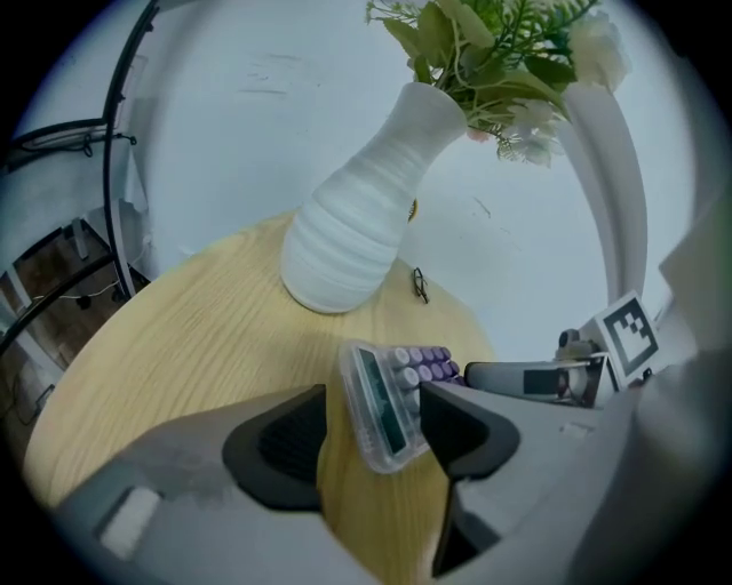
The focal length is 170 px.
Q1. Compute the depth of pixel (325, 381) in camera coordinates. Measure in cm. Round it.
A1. 12

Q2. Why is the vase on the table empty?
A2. The vase isn't empty; it holds flowers and greenery.

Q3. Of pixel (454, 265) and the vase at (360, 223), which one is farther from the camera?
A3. pixel (454, 265)

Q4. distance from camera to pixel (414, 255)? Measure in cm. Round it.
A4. 45

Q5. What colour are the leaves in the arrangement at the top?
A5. The leaves are green.

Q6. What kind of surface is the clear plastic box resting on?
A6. It is resting on a light wood-grain tabletop with a rounded edge.

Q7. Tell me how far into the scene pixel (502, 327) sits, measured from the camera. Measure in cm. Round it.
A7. 58

